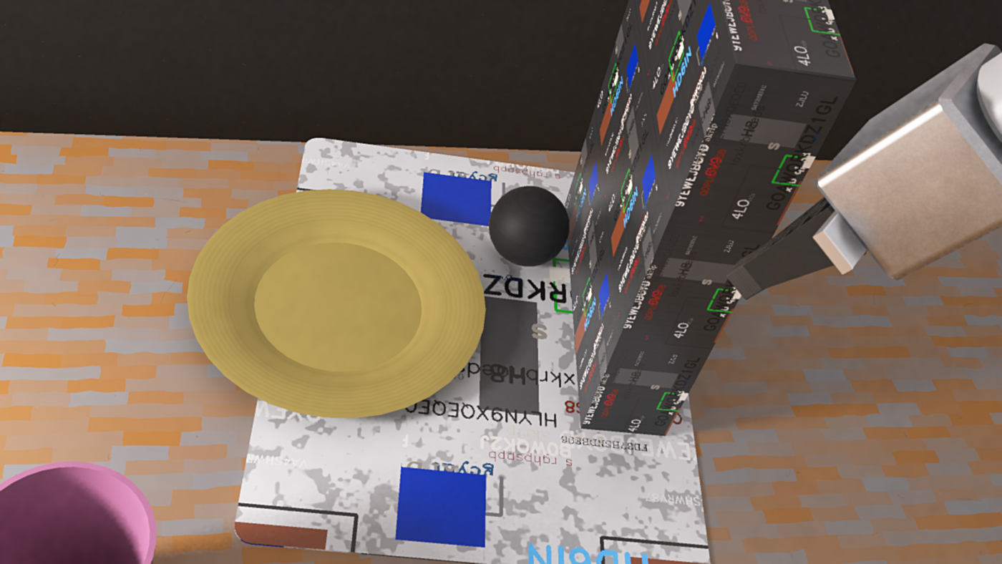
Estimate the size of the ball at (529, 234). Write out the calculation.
Actual span ~ 5.5 cm
Endpoints: (529, 186), (529, 266)
Span in pixels = 266 - 186 = 80 px
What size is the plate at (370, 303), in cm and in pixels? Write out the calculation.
Actual span ~ 19.1 cm
Endpoints: (187, 303), (484, 303)
Span in pixels = 484 - 187 = 297 px
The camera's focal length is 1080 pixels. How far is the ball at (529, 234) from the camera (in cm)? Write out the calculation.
Depth = focal length * actual span / span in pixels = 1080 * 5.5 / 80 = 74.2 cm
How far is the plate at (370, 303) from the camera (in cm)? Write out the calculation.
Depth = focal length * actual span / span in pixels = 1080 * 19.1 / 297 = 69.5 cm
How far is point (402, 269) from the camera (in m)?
0.74
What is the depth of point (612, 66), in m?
0.71
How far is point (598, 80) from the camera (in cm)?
113.7
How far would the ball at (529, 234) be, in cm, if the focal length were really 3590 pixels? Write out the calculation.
Depth = focal length * actual span / span in pixels = 3590 * 5.5 / 80 = 246.8 cm
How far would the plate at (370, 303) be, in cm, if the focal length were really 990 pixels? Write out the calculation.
Depth = focal length * actual span / span in pixels = 990 * 19.1 / 297 = 63.7 cm
